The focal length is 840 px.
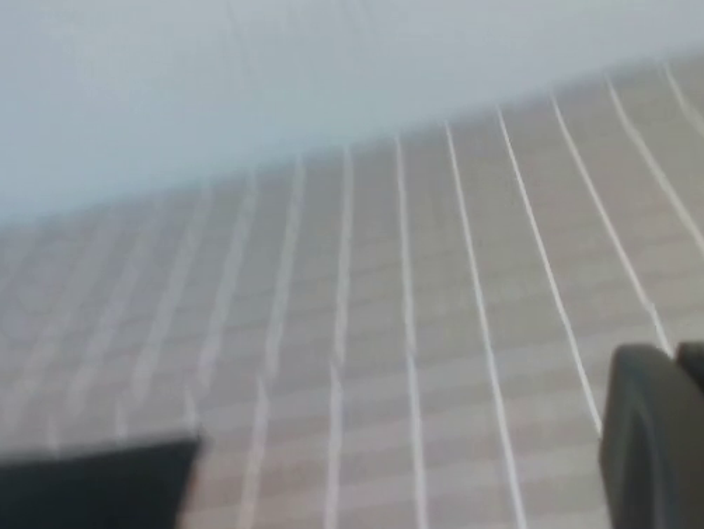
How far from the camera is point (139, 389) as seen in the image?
53.1cm

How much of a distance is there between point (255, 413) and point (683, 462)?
42.6 cm

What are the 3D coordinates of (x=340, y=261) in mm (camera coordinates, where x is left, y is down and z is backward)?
(8, -2, -596)

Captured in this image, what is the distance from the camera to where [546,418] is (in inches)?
17.05

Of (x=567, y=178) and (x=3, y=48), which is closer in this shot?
(x=567, y=178)

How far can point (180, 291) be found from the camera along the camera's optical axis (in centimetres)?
61.6

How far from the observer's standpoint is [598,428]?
0.418 metres

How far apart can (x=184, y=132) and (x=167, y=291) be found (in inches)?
7.87

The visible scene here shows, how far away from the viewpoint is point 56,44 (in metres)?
0.717

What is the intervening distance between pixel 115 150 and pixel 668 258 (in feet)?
1.621

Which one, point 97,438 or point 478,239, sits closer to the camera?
point 97,438

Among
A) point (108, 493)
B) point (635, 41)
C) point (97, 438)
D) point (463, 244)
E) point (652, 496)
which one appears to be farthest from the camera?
point (635, 41)

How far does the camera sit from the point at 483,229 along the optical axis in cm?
58.5

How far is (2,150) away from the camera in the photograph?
2.543 feet

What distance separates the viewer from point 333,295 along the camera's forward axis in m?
0.566

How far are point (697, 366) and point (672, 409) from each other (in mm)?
16

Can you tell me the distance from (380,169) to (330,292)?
171 millimetres

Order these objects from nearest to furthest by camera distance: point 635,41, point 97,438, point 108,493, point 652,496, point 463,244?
point 652,496 < point 108,493 < point 97,438 < point 463,244 < point 635,41

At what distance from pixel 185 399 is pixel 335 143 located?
32.7 cm

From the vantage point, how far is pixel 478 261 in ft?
1.823

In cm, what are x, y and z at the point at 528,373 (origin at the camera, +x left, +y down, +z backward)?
(-9.6, 5.9, -46.2)

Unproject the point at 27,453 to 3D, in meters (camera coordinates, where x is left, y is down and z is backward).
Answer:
(0.190, 0.110, -0.497)

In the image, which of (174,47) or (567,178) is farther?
(174,47)
